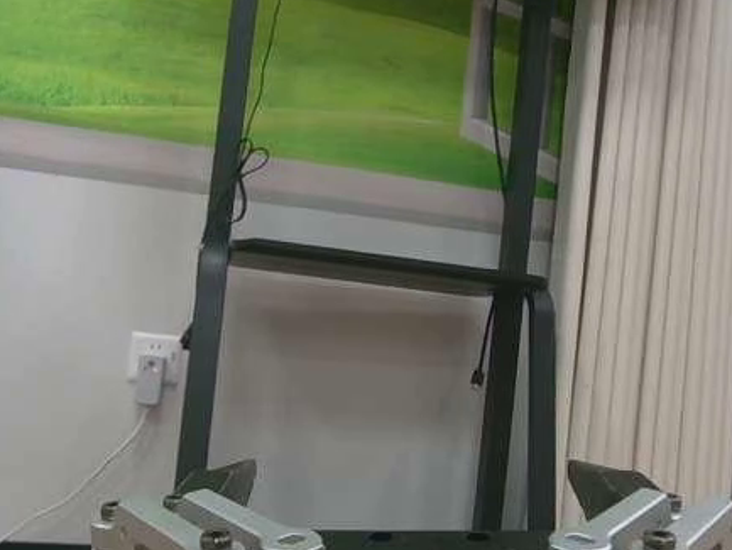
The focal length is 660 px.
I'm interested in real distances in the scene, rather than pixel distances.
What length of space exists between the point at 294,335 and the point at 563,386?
0.490m

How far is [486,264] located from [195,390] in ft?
2.078

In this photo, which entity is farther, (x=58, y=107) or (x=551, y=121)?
(x=551, y=121)

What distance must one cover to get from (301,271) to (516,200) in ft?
1.336

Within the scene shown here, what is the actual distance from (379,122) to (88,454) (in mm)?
789

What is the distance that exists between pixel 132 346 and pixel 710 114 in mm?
1133

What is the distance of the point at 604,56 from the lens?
1.233m

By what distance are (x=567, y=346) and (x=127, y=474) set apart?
31.68 inches

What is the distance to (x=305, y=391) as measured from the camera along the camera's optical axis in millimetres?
1207

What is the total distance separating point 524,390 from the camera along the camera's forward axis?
1.180 metres

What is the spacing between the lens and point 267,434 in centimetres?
118.9

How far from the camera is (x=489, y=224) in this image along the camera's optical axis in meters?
1.294

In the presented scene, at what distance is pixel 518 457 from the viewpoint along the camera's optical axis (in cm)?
120.1

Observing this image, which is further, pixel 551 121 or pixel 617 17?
pixel 551 121

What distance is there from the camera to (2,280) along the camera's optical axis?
3.675 feet

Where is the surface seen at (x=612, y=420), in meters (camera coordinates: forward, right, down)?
(1.159, 0.441, 0.260)

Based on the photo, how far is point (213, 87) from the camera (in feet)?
3.962

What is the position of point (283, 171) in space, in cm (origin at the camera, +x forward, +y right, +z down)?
(122.3, -15.0, -18.6)

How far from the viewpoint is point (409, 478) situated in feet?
4.054

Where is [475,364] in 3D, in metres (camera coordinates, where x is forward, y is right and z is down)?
(1.273, 0.213, 0.174)
